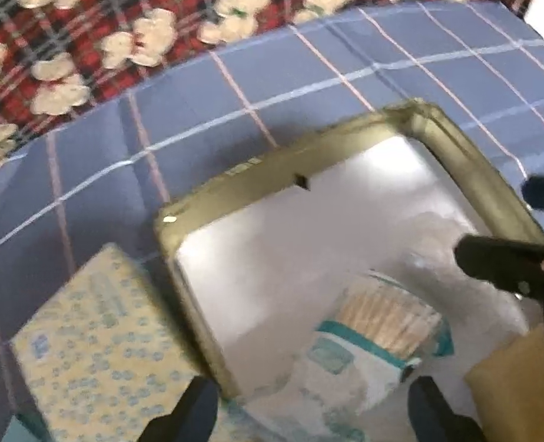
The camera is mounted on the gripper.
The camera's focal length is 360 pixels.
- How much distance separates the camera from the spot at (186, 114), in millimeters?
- Looks like 299 millimeters.
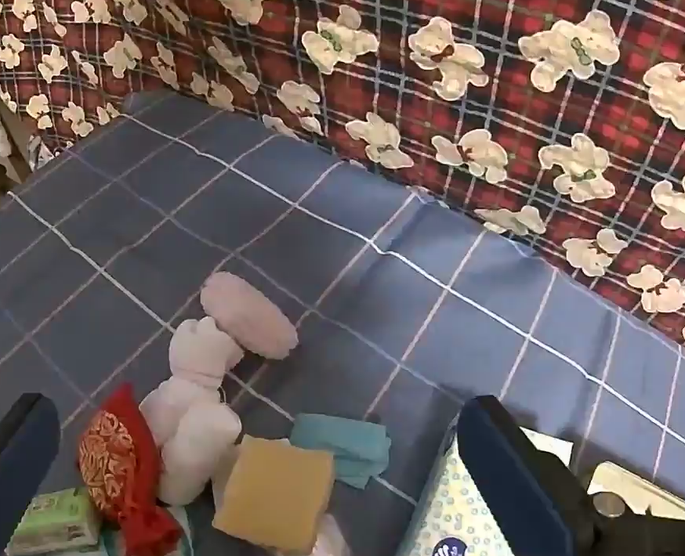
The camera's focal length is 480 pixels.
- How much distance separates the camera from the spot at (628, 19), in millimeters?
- Looks like 257 millimeters.
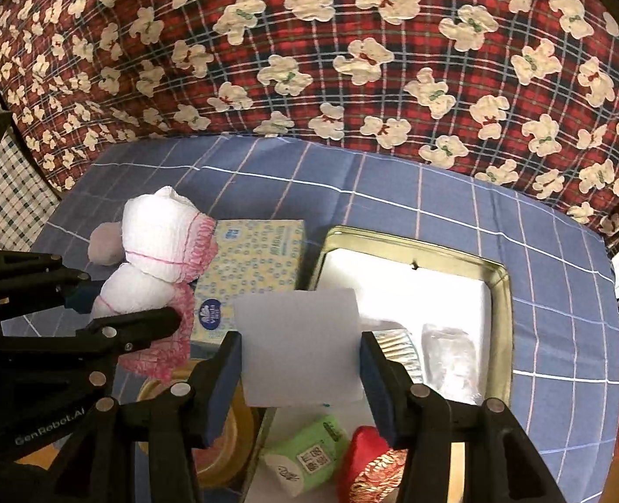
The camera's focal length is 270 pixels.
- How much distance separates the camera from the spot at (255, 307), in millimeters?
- Looks like 117 millimeters.
